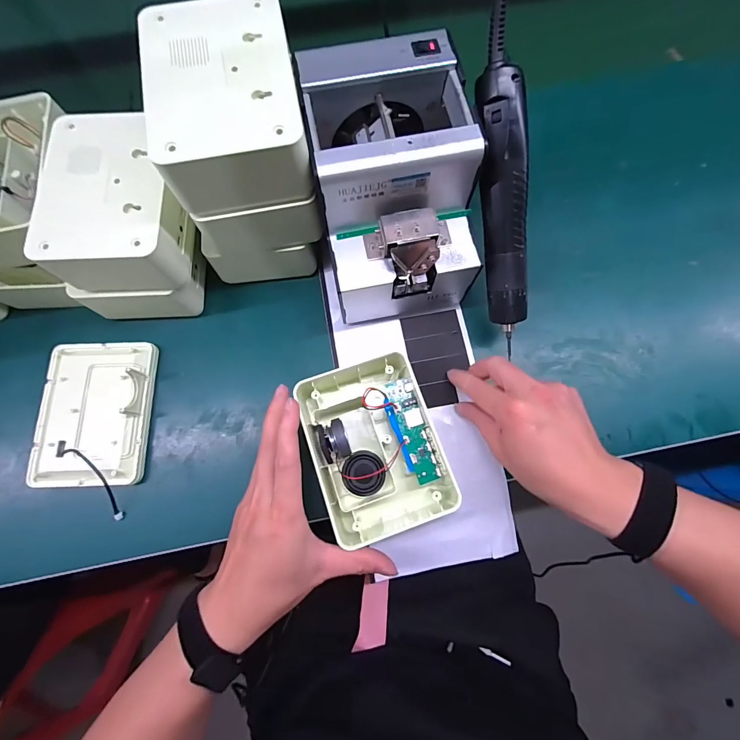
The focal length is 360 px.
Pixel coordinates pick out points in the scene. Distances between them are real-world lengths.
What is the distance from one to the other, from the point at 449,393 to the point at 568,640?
111.2 centimetres

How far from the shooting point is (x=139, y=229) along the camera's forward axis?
11.00 inches

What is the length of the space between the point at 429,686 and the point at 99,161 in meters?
0.532

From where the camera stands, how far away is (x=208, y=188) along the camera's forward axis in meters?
0.258

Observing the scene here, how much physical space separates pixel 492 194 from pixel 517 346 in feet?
0.495

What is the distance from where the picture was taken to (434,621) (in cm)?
39.0

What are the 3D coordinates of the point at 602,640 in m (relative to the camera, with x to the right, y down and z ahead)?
(0.620, 0.722, 0.999)

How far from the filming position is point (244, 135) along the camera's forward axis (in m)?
0.237

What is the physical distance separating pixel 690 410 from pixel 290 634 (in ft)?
1.495

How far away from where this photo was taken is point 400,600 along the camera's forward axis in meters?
0.398

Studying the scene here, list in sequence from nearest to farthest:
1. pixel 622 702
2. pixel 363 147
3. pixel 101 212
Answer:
pixel 363 147 → pixel 101 212 → pixel 622 702

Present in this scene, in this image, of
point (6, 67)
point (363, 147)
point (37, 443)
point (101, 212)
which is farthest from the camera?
point (6, 67)

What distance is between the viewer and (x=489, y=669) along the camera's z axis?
1.175 ft

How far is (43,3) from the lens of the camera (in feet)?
1.843

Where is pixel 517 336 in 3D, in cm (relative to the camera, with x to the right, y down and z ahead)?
(15.2, -3.5, 37.6)

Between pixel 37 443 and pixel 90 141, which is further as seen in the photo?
pixel 37 443

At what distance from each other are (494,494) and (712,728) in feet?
3.349

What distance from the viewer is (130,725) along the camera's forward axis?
0.257m

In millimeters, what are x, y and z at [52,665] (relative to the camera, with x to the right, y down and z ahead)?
(-566, 523, 660)

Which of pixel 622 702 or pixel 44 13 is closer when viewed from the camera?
pixel 44 13

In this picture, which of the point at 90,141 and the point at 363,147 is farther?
the point at 90,141

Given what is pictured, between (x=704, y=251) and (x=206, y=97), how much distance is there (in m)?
0.513

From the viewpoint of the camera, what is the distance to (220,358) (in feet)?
1.220
